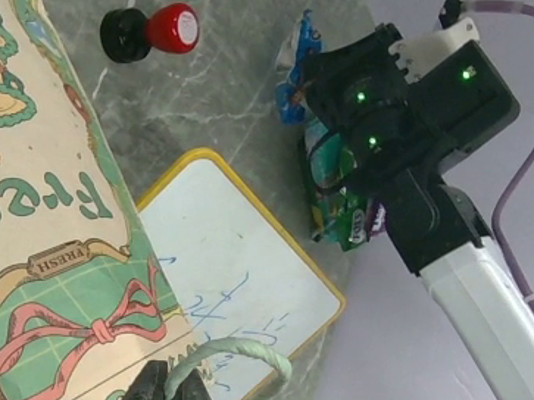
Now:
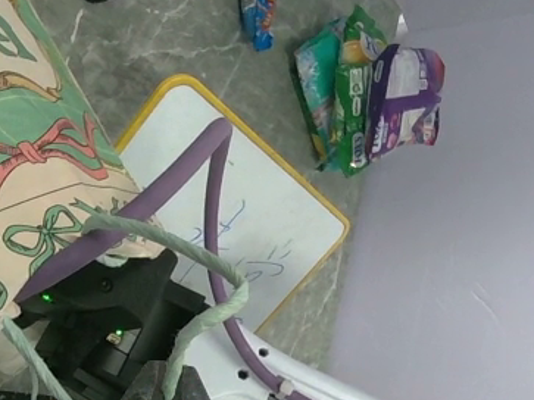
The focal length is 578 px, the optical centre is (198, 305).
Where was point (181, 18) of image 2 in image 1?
[200, 84]
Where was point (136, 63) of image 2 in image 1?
[152, 124]
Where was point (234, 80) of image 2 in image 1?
[244, 147]
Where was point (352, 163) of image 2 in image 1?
[350, 238]
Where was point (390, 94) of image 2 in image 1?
hidden
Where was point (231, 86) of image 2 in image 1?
[240, 152]
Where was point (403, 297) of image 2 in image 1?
[385, 373]
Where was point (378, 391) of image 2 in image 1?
out of view
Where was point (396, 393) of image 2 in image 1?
out of view
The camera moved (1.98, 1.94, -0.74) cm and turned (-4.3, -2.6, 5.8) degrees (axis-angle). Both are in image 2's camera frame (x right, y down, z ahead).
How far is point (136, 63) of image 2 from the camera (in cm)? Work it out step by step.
In image 1: (152, 124)
Lens distortion: small
With the camera's turn undone = (152, 124) rotated by (4.3, 2.6, -5.8) degrees = (157, 80)
Parallax in x = 157 - 136 = 21 px
Pixels from centre = 157 - 198 = -41 px
Depth = (focal length * move right - pixels from centre * move ahead) / parallax = (578 * 1.98 - (-41) * (-0.74)) / 21 = (1144.44 - 30.34) / 21 = 1114.1 / 21 = 53.1 cm
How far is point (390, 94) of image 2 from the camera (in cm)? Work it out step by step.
In image 1: hidden, so can't triangulate
Depth ≈ 67.3 cm
